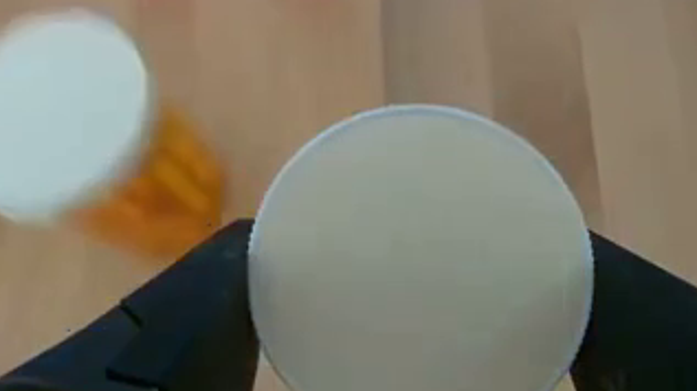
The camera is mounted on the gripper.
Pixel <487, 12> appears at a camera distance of 38 cm.
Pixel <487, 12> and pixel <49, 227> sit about 26 cm from each other.
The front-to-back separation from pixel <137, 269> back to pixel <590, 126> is 14 cm.
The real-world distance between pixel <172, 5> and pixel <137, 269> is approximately 9 cm.
